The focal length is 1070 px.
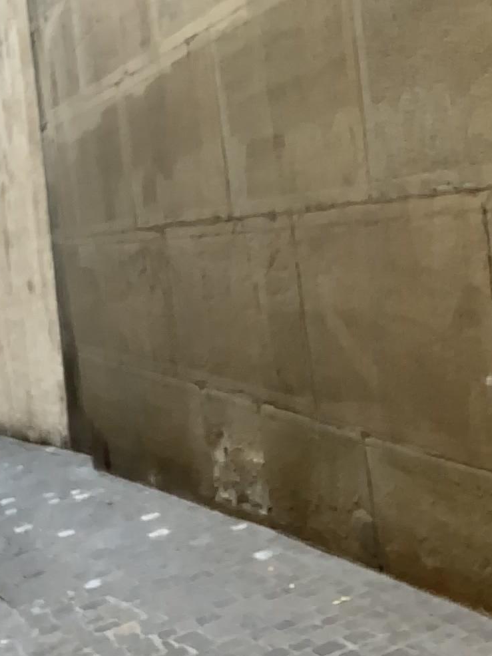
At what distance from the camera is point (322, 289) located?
442 cm

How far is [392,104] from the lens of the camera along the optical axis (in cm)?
368

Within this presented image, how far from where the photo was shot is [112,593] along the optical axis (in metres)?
4.69

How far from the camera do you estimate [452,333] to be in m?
3.59

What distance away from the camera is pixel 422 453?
3.92m

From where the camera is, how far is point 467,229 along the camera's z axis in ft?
11.2

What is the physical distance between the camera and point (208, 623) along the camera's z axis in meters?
4.08

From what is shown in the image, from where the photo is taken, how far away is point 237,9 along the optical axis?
473cm

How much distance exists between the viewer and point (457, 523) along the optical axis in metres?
3.76
